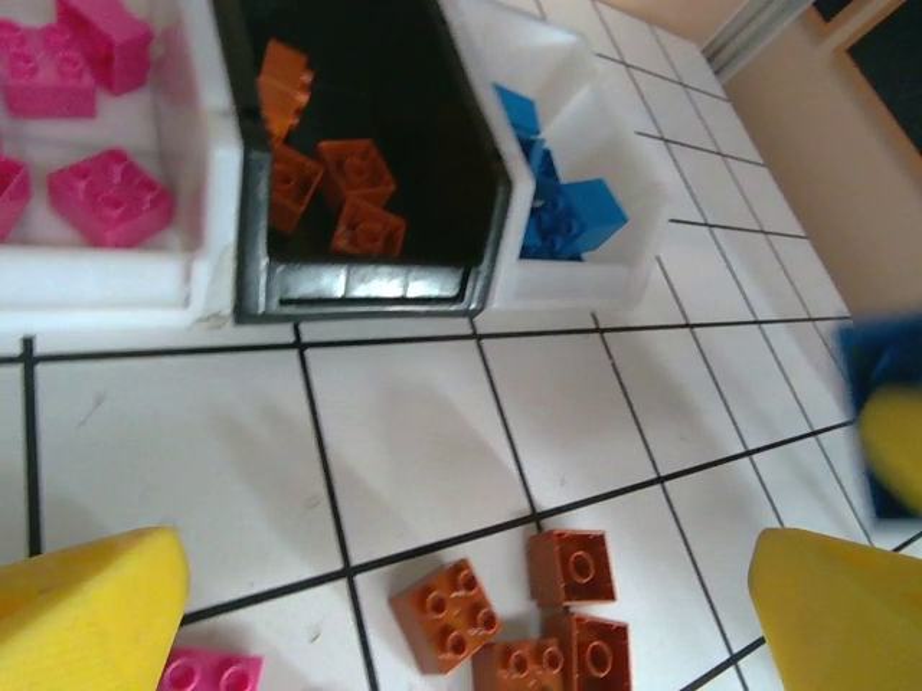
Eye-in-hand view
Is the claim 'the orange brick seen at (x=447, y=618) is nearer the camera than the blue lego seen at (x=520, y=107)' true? yes
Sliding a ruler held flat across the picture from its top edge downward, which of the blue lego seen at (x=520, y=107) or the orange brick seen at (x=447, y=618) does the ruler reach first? the blue lego
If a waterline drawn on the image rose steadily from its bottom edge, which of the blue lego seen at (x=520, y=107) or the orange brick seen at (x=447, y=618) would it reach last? the blue lego
